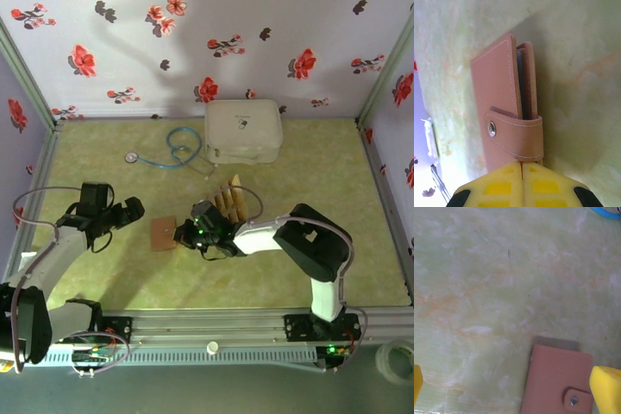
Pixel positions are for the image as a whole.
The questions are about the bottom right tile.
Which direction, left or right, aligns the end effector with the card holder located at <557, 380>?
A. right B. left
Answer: A.
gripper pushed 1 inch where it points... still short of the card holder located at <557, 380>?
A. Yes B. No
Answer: A.
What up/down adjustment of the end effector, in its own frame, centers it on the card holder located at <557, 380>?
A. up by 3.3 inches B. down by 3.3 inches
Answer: B.
